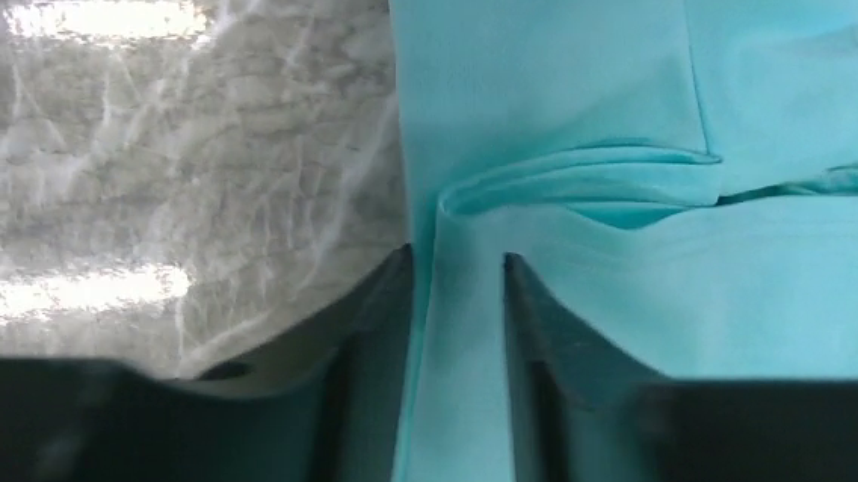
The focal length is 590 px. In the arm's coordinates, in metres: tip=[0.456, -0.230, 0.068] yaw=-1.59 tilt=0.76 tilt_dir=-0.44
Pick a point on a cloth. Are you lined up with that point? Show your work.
Cloth: at (666, 30)
Spot straight below the gripper: (421, 229)
Error right in the image: about 0.079 m
Error up in the image: about 0.061 m
Image right, in the arm's axes = (cos(yaw), sin(yaw)) = (cos(-1.59), sin(-1.59)) = (-0.019, -1.000)
Image up, in the arm's axes = (-sin(yaw), cos(yaw)) = (1.000, -0.019)
Move = error right * image right + error up * image up = 0.079 * (-0.019, -1.000) + 0.061 * (1.000, -0.019) = (0.059, -0.080) m
Target = tip + move = (0.456, -0.230) + (0.059, -0.080) = (0.515, -0.310) m
Length of the move = sqrt(0.059^2 + (-0.080)^2) = 0.099 m
Lined up (within 0.02 m)? 0.099 >= 0.02, so no
